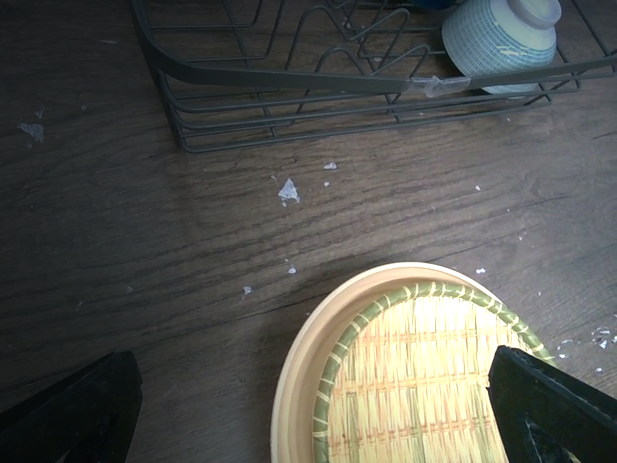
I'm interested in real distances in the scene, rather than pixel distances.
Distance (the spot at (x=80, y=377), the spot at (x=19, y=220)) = 18.3 centimeters
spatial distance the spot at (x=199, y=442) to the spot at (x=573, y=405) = 19.3 centimeters
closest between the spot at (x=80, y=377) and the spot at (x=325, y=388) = the spot at (x=80, y=377)
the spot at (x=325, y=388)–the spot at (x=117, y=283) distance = 13.3 centimeters
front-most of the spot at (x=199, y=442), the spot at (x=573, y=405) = the spot at (x=573, y=405)
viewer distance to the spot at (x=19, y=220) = 21.0 centimeters
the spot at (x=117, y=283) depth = 21.6 centimeters
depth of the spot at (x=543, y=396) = 7.2 centimeters
